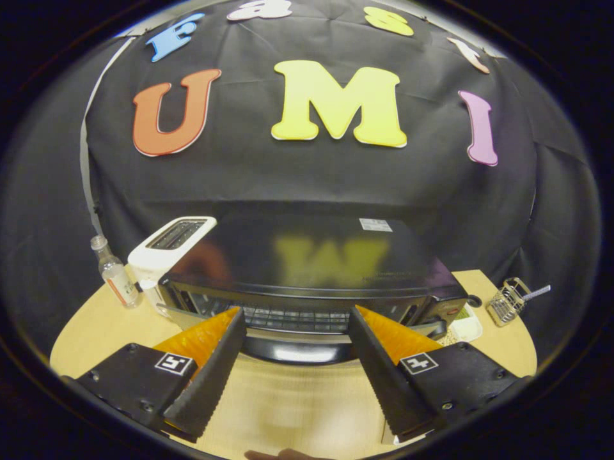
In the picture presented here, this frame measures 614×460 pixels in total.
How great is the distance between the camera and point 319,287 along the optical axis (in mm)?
178

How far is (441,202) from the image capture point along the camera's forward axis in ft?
1.66

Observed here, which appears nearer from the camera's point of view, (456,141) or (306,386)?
(306,386)

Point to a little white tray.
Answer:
(466, 328)

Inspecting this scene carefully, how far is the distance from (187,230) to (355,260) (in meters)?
0.32

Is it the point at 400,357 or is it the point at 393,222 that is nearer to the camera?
the point at 400,357

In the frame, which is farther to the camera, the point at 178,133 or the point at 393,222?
the point at 178,133

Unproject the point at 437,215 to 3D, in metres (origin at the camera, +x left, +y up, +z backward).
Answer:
(-0.391, 0.051, -0.524)

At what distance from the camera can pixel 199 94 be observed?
378 millimetres

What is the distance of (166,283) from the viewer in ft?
0.56

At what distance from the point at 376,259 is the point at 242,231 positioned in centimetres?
18.5

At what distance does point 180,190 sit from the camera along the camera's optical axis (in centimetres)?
48.2

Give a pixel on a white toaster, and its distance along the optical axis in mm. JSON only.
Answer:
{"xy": [166, 252], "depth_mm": 278}

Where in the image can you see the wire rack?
[293, 317]

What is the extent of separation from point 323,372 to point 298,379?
0.04m

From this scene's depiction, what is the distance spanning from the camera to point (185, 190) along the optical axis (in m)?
0.48

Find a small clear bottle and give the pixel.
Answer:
[114,273]

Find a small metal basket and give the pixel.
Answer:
(508,301)

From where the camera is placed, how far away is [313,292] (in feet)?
0.56

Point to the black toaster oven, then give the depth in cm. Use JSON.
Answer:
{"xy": [306, 275], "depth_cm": 19.5}

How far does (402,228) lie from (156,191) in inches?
24.87

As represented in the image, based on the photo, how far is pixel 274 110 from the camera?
42.2 centimetres

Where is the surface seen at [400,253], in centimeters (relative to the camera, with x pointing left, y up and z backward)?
(-11.7, -3.3, -23.7)
